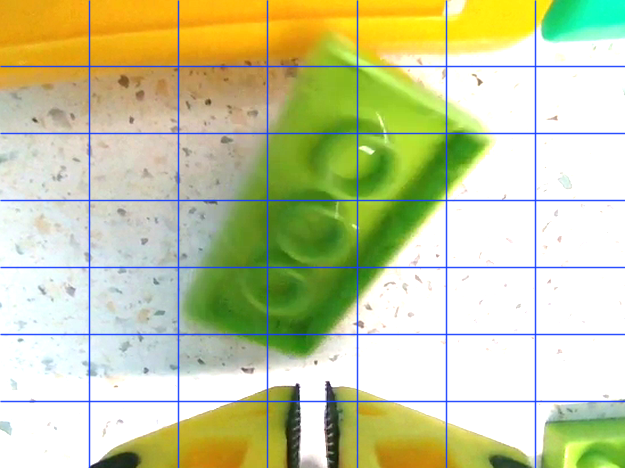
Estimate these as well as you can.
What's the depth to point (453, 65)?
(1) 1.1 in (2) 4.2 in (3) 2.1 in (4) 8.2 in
2
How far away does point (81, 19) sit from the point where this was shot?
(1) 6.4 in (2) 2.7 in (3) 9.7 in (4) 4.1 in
2
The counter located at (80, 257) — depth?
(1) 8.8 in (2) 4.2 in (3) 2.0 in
2
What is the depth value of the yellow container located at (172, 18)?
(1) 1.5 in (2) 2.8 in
2
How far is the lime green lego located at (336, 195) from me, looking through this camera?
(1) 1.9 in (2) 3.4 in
2
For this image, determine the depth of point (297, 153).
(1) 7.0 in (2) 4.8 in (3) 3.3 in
3
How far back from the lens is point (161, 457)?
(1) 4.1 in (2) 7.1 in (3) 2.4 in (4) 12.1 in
3
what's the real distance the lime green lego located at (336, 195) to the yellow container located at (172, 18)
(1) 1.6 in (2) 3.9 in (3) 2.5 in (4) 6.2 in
1
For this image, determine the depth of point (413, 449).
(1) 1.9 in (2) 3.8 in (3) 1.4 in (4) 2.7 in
4
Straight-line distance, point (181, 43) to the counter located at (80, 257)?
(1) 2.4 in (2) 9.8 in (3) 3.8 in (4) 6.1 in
1
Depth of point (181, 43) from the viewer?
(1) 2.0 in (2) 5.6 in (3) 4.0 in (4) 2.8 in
4
